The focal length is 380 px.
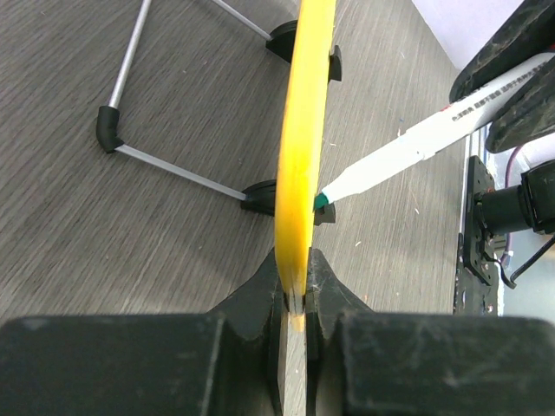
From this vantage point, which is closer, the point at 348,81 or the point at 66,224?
the point at 66,224

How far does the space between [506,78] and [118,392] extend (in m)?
0.114

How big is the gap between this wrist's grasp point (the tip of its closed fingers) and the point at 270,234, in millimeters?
128

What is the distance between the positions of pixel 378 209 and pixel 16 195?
295 millimetres

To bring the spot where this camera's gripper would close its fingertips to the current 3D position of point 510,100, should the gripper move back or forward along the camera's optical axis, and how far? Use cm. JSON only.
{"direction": "back", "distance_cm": 5.5}

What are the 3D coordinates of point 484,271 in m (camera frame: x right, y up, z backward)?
(0.278, -0.086, -0.484)

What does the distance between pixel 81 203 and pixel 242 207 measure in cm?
10.1

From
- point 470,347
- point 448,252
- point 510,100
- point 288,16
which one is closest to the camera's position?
point 470,347

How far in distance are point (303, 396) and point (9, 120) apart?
199 millimetres

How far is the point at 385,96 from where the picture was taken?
44.3 centimetres

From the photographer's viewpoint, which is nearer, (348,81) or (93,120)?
(93,120)

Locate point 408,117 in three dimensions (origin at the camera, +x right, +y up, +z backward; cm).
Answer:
(16.7, 11.5, -46.8)

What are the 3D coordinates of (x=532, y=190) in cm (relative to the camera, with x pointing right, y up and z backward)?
(32.2, 2.2, -45.0)

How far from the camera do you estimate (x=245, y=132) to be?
0.285m

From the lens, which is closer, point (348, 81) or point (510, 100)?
point (510, 100)

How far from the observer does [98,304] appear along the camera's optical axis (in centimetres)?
19.3

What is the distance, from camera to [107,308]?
0.641ft

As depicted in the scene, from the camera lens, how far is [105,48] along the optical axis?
23.0 centimetres

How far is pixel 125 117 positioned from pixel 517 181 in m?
0.719

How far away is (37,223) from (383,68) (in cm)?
40.7

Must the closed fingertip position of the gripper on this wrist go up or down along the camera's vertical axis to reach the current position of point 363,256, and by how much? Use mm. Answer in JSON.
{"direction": "down", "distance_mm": 26}

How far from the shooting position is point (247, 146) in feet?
0.928

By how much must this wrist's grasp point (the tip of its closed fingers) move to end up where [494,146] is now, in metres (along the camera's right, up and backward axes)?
(0.054, 0.036, 0.048)

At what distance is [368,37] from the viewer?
45.0 centimetres

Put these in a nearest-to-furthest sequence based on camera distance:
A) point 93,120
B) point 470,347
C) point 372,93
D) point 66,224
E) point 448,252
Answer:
point 470,347 → point 66,224 → point 93,120 → point 372,93 → point 448,252

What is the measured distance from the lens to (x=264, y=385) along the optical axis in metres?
0.059

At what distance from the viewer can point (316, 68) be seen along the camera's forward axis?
0.061 meters
